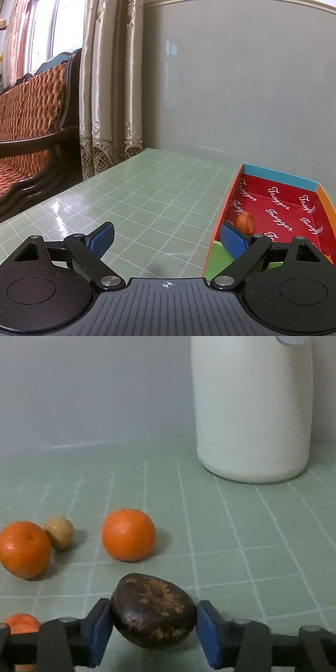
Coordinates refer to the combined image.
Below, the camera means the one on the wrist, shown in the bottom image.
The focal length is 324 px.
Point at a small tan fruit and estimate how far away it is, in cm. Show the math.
Position in the image: (59, 532)
Endpoints: (53, 517), (68, 548)
Span in pixels = √((68 - 53)² + (548 - 517)²) = 34 px
Real span ≈ 2.7 cm
Distance from the camera = focal length × real span / span in pixels = 324 × 2.7 / 34 = 25.7 cm
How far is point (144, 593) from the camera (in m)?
0.13
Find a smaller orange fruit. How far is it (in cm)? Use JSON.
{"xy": [19, 624], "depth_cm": 16.1}
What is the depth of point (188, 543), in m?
0.24
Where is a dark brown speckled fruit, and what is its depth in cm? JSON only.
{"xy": [153, 610], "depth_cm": 12.8}
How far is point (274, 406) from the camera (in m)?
0.26
